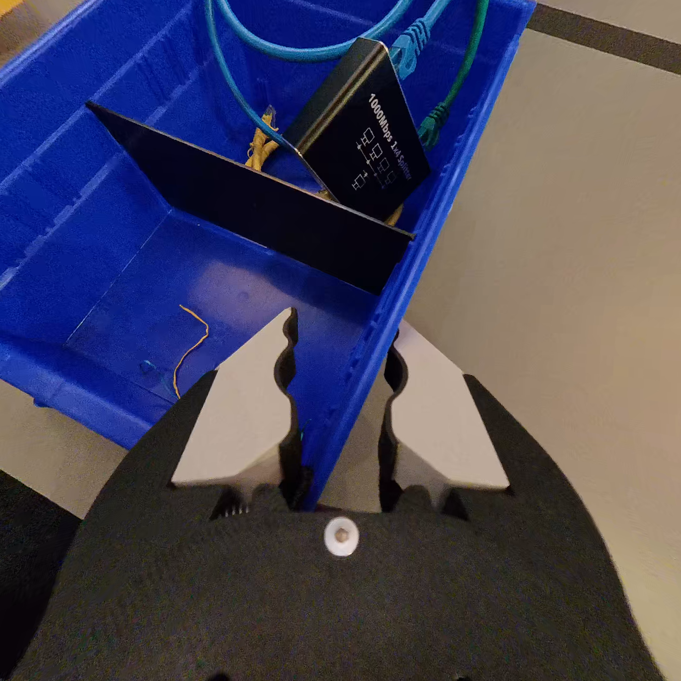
Comparing how far pixel (238, 419) and pixel (658, 318) are from the camera, the farther is pixel (658, 318).
The picture puts pixel (53, 347) at a depth of 7.2 inches.
Pixel (631, 177) lies at roughly 9.7 inches from the camera.
The z-distance from the camera to pixel (671, 375) is 7.7 inches.
